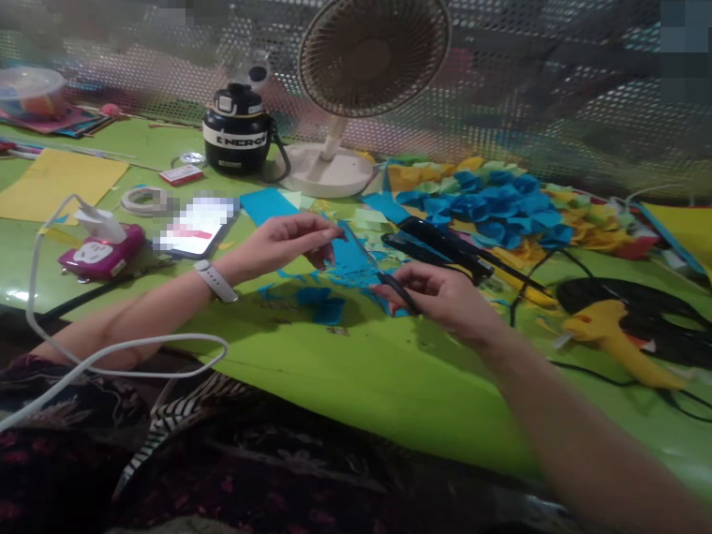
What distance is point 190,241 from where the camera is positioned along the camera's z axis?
0.351m

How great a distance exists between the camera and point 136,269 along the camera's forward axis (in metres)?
0.302

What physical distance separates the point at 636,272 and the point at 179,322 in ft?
2.276

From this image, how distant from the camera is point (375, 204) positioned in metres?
0.547

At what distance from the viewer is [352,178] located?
0.539 m

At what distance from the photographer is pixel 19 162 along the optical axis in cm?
33.9

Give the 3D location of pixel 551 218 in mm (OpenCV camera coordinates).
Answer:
(281, -102, 556)

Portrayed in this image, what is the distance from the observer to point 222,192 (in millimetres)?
439

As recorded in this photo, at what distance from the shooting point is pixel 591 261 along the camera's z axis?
24.59 inches

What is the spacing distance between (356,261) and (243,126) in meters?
0.332

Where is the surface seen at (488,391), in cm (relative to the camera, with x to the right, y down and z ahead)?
(11.5, 15.2, 33.9)

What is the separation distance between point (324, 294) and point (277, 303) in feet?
0.187

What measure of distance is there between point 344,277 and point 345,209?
187mm

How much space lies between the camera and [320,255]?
1.003ft

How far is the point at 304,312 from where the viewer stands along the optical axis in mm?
351

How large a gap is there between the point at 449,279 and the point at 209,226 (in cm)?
30.9

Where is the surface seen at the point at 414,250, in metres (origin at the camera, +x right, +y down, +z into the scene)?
(0.080, -0.034, 0.479)
